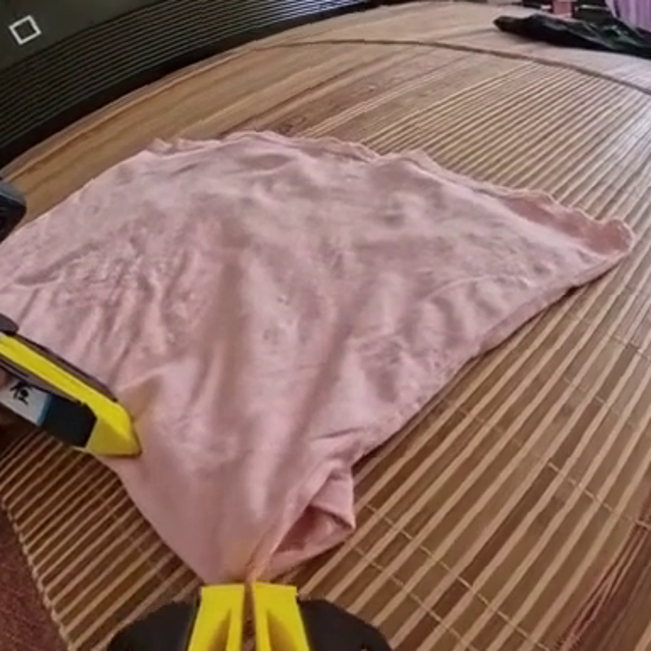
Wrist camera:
pixel x=399, y=628 camera range: 172mm
camera range to pixel x=436, y=573: 190mm
pixel x=11, y=161 camera range: 1226mm
